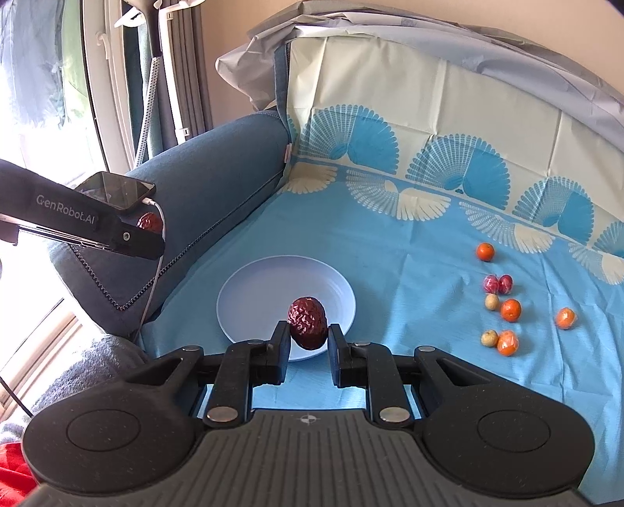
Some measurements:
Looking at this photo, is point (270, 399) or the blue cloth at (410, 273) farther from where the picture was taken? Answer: The blue cloth at (410, 273) is farther.
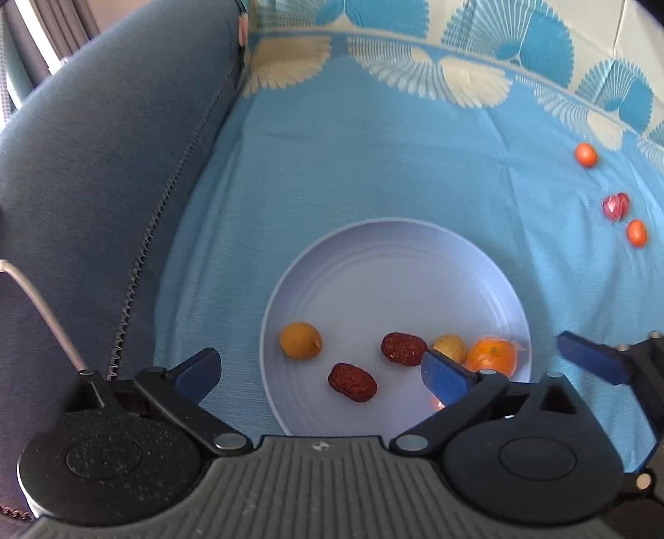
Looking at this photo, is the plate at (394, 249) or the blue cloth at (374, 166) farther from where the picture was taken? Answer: The blue cloth is farther.
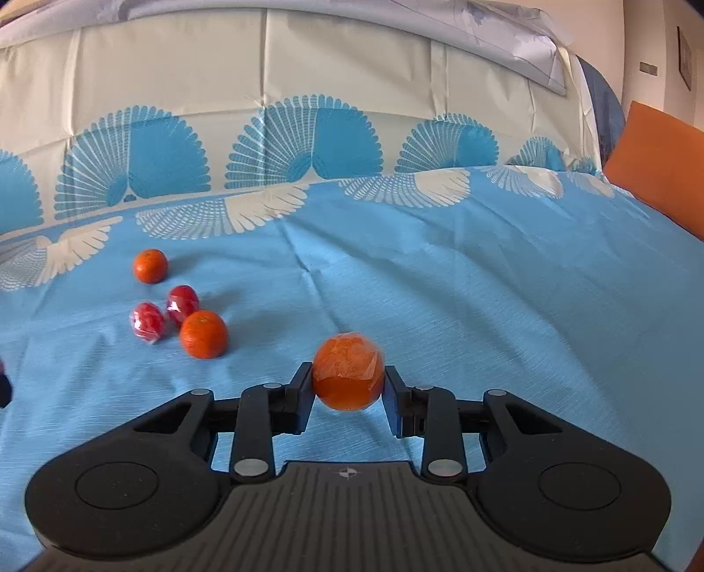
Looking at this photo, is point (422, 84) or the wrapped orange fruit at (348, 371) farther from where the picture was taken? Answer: Point (422, 84) is farther.
